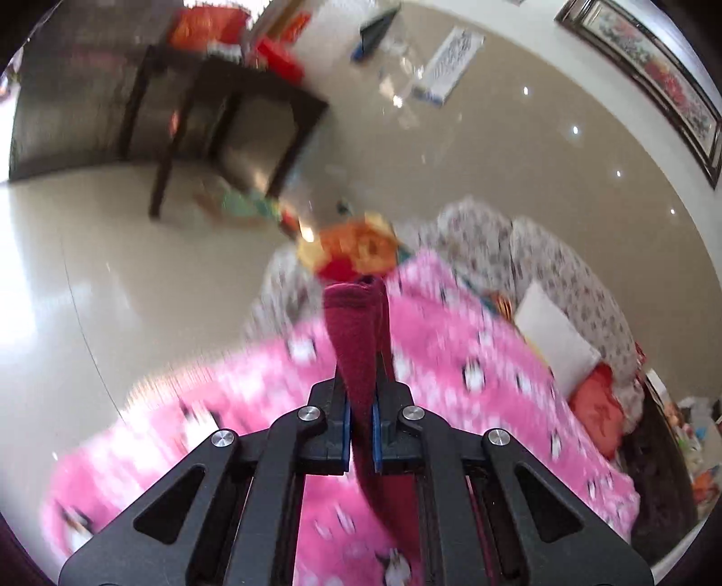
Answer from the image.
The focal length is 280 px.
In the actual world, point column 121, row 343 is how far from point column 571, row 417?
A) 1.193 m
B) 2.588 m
A) 1.193 m
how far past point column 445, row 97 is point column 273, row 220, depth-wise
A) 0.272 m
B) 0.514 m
B) 0.514 m
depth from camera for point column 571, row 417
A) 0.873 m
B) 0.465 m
B) 0.465 m
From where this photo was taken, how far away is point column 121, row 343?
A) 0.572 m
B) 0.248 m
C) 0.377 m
A) 0.572 m
